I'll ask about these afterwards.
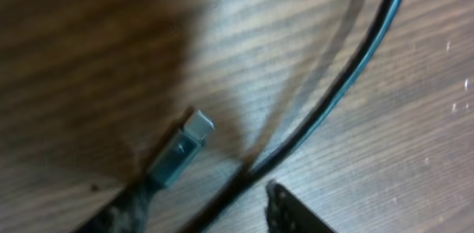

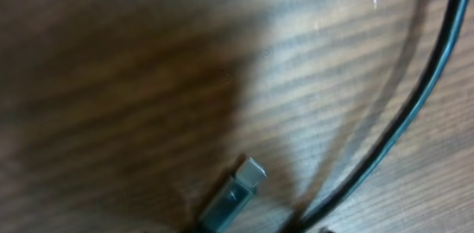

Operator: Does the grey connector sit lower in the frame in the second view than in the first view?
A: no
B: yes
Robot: B
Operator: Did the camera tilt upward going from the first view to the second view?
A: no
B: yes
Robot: B
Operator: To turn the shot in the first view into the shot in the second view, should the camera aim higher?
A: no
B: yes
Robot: B
